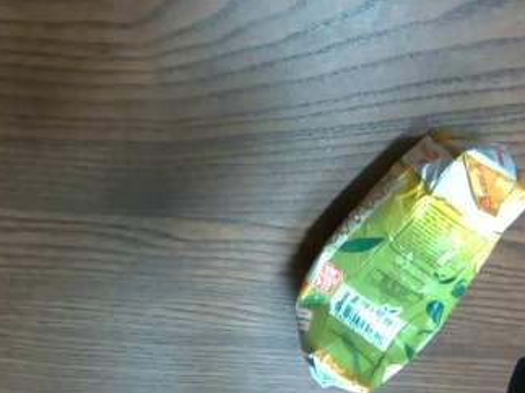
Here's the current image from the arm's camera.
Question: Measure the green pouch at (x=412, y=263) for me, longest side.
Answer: Somewhere around 5.4 inches.

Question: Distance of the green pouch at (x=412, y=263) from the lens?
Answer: It's roughly 9.6 inches from the lens.

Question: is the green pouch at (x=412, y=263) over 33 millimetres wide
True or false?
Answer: true

